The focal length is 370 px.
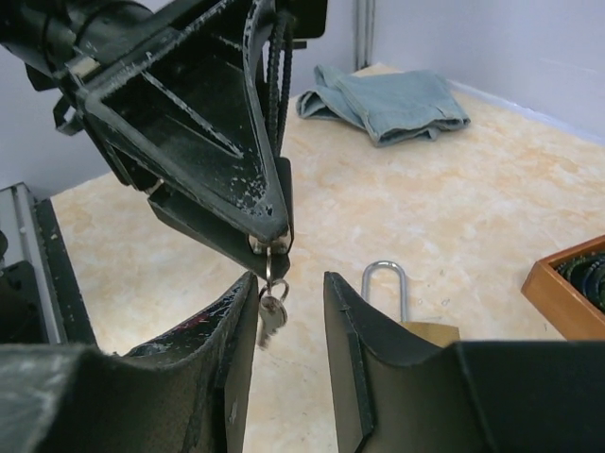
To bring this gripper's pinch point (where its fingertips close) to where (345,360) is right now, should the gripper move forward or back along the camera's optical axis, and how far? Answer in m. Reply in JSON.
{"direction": "back", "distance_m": 0.065}

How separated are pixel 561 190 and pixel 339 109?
34.4 centimetres

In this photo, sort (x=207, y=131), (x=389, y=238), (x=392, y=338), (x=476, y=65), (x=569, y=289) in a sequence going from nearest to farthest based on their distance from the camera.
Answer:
(x=392, y=338) < (x=207, y=131) < (x=569, y=289) < (x=389, y=238) < (x=476, y=65)

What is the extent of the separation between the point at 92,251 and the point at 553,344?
1.744ft

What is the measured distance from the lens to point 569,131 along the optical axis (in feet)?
1.86

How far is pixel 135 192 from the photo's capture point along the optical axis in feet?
1.84

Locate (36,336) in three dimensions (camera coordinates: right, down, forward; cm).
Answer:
(-27.7, 11.1, 38.1)

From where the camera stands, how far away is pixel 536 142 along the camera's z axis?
1.829 feet

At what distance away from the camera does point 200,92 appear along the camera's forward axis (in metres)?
0.15

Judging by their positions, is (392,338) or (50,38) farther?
(50,38)

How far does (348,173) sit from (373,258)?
16.6 centimetres

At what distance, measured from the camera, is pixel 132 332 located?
0.38m

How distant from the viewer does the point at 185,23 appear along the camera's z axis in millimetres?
158

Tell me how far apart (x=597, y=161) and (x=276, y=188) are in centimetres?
57.2

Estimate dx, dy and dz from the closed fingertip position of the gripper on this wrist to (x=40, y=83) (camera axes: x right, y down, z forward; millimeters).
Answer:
(-157, -110, 76)

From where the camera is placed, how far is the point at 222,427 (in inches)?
2.85

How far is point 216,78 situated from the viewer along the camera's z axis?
6.21 inches

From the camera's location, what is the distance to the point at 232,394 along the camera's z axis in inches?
3.25

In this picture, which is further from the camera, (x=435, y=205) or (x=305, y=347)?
(x=435, y=205)

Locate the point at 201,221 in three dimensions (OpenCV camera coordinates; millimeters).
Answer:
(-47, -4, 171)

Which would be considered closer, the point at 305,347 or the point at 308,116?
the point at 305,347

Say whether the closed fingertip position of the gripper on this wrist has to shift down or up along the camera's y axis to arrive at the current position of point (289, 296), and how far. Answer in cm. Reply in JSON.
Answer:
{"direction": "down", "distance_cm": 5.2}

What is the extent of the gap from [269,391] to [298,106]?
49.0 centimetres

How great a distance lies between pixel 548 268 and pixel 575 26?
39.5 cm

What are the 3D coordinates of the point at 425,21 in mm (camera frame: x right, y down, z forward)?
(236, -399, 701)

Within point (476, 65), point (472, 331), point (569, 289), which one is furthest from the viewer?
point (476, 65)

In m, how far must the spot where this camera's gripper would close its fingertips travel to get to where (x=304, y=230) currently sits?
0.32
